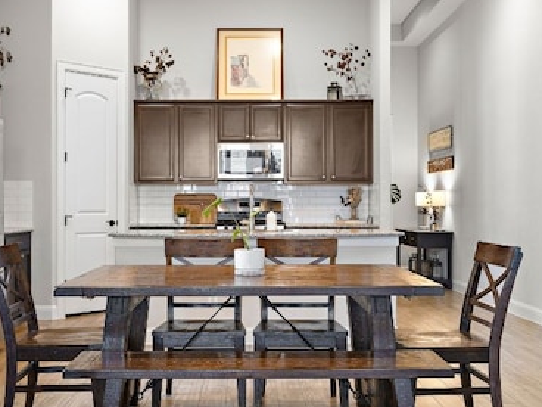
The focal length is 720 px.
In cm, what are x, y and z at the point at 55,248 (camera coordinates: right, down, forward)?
(-204, 43, 677)

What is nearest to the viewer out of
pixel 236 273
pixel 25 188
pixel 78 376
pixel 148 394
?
pixel 78 376

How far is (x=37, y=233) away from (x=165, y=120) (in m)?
1.91

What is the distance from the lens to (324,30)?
320 inches

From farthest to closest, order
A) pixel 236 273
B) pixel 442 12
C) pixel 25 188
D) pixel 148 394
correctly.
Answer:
1. pixel 442 12
2. pixel 25 188
3. pixel 148 394
4. pixel 236 273

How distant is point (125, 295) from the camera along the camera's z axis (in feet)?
9.28

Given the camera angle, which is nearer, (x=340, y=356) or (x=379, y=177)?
(x=340, y=356)

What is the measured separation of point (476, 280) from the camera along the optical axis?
11.6 ft

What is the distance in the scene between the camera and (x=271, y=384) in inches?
169

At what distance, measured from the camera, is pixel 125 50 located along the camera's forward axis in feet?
24.4

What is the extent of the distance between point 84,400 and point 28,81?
3846 mm

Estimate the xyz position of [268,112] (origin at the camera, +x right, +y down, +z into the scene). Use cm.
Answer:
(-3, -99, 790)

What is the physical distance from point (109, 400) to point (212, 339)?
76 cm

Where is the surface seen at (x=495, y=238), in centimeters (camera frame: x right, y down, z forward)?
(236, 36, 760)

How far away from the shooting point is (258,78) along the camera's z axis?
26.2 ft

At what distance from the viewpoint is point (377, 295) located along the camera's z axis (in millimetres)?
2898

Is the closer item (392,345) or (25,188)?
(392,345)

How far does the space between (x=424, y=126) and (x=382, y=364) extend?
26.6 ft

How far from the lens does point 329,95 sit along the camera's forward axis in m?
7.94

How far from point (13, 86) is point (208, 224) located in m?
2.43

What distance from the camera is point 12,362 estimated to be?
10.6 ft

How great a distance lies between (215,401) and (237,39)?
5058 mm

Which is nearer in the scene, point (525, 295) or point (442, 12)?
point (525, 295)
